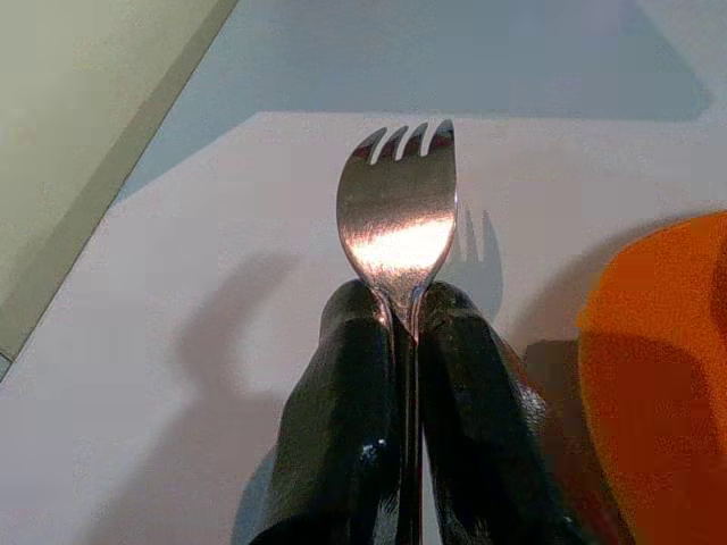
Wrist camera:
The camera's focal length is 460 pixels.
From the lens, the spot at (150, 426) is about 12.4 cm away.
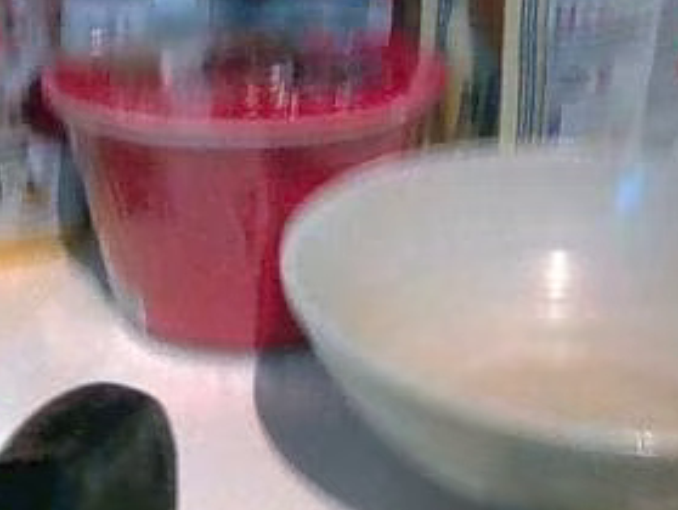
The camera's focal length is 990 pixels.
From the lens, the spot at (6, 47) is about 33.8 cm away.
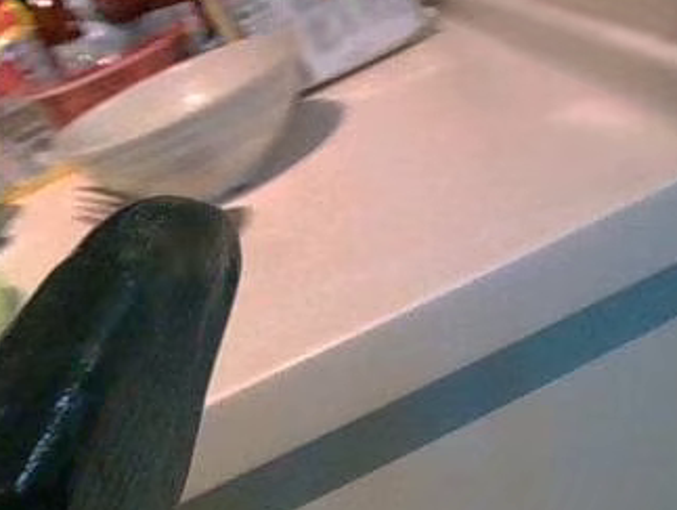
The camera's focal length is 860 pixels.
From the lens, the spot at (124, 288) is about 7.7 cm away.
